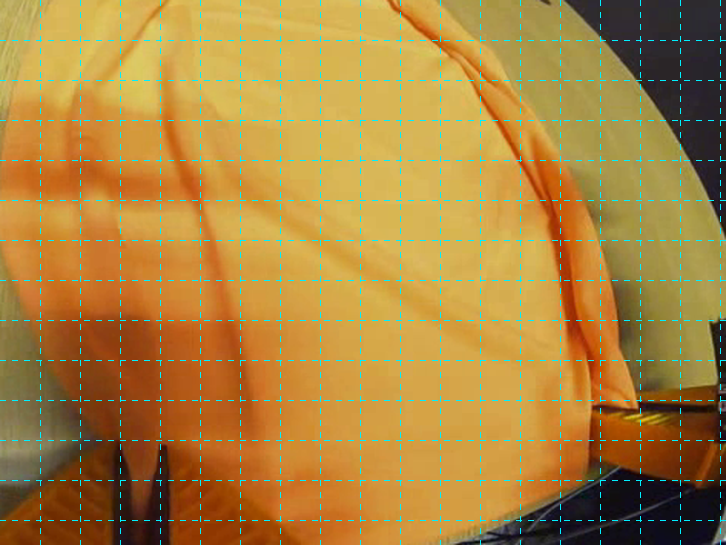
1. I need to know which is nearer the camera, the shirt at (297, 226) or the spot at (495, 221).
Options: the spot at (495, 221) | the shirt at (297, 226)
the shirt at (297, 226)
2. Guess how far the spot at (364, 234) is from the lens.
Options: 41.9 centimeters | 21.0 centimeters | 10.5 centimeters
21.0 centimeters
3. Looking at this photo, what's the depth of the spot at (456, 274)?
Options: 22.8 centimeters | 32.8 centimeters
22.8 centimeters
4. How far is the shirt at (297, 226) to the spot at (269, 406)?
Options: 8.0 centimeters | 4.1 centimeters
8.0 centimeters
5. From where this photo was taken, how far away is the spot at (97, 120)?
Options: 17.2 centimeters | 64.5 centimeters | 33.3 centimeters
17.2 centimeters
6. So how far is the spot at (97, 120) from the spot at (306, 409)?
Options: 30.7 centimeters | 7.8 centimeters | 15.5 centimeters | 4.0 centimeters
15.5 centimeters
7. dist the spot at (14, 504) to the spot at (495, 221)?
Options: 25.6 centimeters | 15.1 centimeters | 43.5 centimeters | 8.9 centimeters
25.6 centimeters
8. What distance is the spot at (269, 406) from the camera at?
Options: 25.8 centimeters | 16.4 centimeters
16.4 centimeters
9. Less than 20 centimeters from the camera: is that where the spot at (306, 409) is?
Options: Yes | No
Yes
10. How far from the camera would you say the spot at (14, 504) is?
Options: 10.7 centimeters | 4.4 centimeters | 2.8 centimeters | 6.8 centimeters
10.7 centimeters
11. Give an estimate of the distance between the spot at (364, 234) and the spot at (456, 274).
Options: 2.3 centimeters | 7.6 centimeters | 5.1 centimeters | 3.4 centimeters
5.1 centimeters
